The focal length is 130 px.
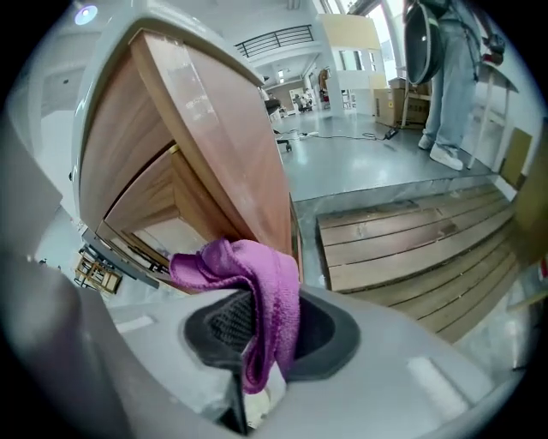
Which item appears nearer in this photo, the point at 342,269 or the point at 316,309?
the point at 316,309

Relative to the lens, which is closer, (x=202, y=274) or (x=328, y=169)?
(x=202, y=274)

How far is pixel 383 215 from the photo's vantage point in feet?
1.66

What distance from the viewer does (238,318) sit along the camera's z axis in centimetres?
7.4

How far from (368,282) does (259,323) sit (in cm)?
47.3

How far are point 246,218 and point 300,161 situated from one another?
0.92 metres

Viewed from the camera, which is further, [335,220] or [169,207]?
[335,220]

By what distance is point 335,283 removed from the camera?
398 mm

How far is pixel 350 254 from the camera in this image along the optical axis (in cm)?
44.6

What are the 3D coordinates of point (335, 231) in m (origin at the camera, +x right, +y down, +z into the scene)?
(0.266, 0.057, 0.537)

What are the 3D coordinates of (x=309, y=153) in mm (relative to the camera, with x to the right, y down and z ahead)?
(279, -515, 956)

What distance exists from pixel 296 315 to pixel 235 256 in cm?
6.3

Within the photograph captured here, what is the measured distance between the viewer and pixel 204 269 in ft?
0.31

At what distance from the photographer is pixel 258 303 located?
8.6cm

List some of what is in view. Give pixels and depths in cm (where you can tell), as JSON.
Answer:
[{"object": "purple cloth", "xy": [261, 283], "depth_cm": 8.5}, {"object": "slatted wooden platform", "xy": [410, 244]}]

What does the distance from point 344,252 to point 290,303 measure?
461 millimetres

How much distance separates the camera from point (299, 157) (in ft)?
3.16

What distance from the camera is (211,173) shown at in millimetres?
76
